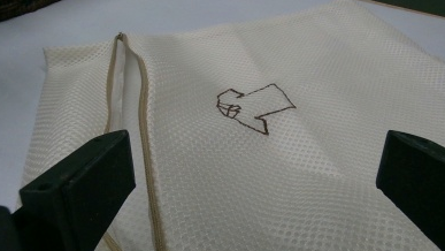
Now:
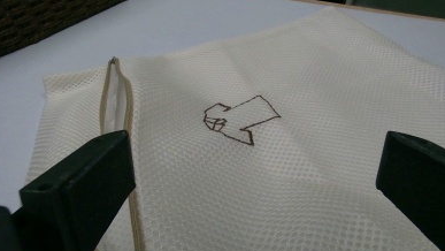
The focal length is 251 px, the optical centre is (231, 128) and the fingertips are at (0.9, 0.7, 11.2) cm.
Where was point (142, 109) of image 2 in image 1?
[157, 90]
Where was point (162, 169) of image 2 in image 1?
[179, 155]
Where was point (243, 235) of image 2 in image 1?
[261, 227]
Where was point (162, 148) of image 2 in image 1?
[177, 132]
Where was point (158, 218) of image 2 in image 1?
[176, 205]
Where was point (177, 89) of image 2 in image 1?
[190, 71]
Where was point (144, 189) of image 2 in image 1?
[162, 174]
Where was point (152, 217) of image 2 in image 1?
[170, 204]
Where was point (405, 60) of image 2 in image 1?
[420, 58]
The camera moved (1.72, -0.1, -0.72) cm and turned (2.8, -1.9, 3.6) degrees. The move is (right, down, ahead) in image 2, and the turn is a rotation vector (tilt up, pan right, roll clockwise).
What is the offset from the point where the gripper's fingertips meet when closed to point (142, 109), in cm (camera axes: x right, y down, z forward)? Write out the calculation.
Match in image 1: (157, 90)
Lens distortion: small
Without the rotation = (157, 90) rotated by (-2.8, 1.9, -3.6) degrees = (165, 107)
Parallax in x = 165 - 142 = 23 px
Pixels from centre = 165 - 231 = -66 px
Depth = (focal length × move right - pixels from centre × move ahead) / parallax = (251 × 1.72 - (-66) × (-0.72)) / 23 = (431.72 - 47.52) / 23 = 384.2 / 23 = 16.7 cm
Right of the camera = (x - centre x) × depth / focal length = (142 - 231) × 16.7 / 251 = -5.9 cm
Down from the camera = (y - centre y) × depth / focal length = (109 - 128) × 16.7 / 251 = -1.3 cm
From the fingertips = (right, down, depth) - fingertips = (-5.9, -1.3, 16.7) - (0.9, 0.7, 11.2) = (-6.8, -2.0, 5.5) cm
Between the fingers? no
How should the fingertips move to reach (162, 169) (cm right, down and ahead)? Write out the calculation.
Match in image 1: (179, 155)
Lens distortion: small
Without the rotation = (179, 155) rotated by (-2.8, 1.9, -3.6) degrees = (189, 170)
Parallax in x = 189 - 162 = 27 px
Pixels from centre = 189 - 231 = -42 px
Depth = (focal length × move right - pixels from centre × move ahead) / parallax = (251 × 1.72 - (-42) × (-0.72)) / 27 = (431.72 - 30.24) / 27 = 401.48 / 27 = 14.9 cm
Right of the camera = (x - centre x) × depth / focal length = (162 - 231) × 14.9 / 251 = -4.1 cm
Down from the camera = (y - centre y) × depth / focal length = (169 - 128) × 14.9 / 251 = 2.4 cm
From the fingertips = (right, down, depth) - fingertips = (-4.1, 2.4, 14.9) - (0.9, 0.7, 11.2) = (-5.0, 1.7, 3.7) cm
Between the fingers? no
